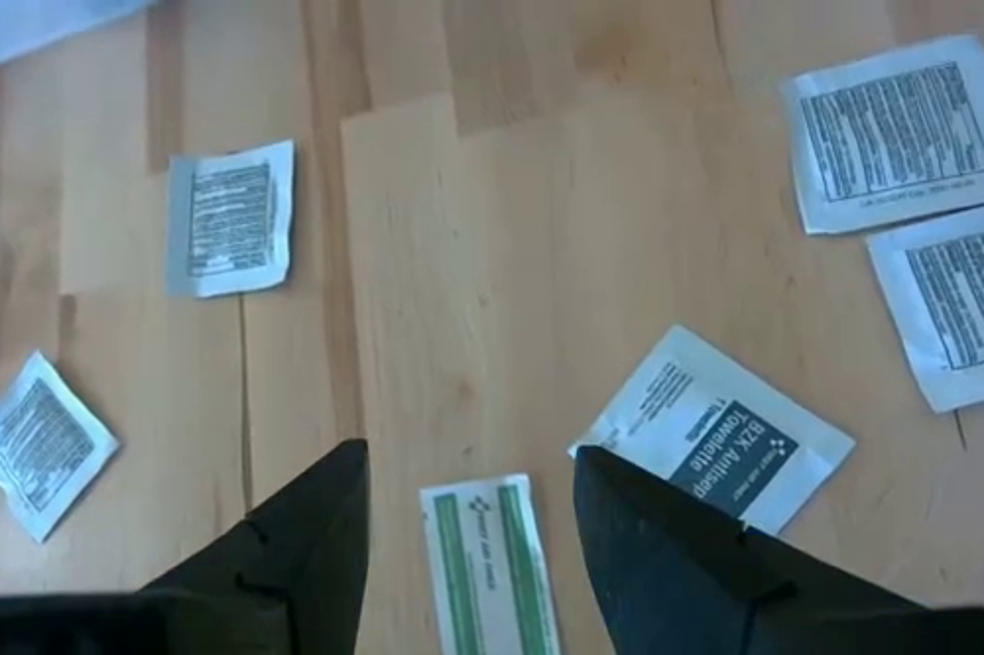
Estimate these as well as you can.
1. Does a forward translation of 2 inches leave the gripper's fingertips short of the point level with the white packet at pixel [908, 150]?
Yes.
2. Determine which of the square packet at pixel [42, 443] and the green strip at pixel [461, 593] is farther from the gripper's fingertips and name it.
The square packet.
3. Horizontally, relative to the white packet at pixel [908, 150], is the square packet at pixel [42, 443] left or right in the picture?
Left.
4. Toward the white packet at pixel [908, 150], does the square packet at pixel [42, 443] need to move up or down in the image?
Up.
